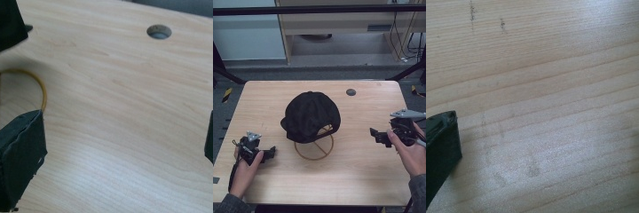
Operator: Where along the depth axis is the spot at pixel (x=6, y=106), counting from the camera?
[A] 67.0 centimetres [B] 98.5 centimetres [C] 45.5 centimetres [D] 31.0 centimetres
Robot: D
Operator: Where along the depth axis is the spot at pixel (x=74, y=19), counting from the camera?
[A] 43.5 centimetres [B] 161.9 centimetres [C] 84.0 centimetres
Robot: A
Operator: Where along the depth axis is the spot at pixel (x=134, y=178), counting from the camera?
[A] 12.3 centimetres [B] 6.5 centimetres [C] 23.4 centimetres [D] 3.4 centimetres
Robot: C
Operator: Where along the depth axis is the spot at pixel (x=35, y=81), counting from the camera?
[A] 22.9 centimetres [B] 33.7 centimetres [C] 15.6 centimetres [D] 10.6 centimetres
Robot: B
Operator: Where along the depth axis is the spot at pixel (x=50, y=50), counting from the camera?
[A] 15.4 centimetres [B] 38.0 centimetres [C] 59.7 centimetres [D] 24.2 centimetres
Robot: B
